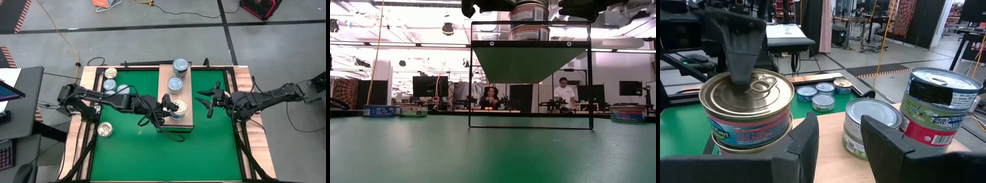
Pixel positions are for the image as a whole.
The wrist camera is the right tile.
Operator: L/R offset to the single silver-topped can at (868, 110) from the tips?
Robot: Around 5.8 centimeters right.
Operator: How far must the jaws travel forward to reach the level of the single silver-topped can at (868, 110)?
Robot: Around 13.9 centimeters forward.
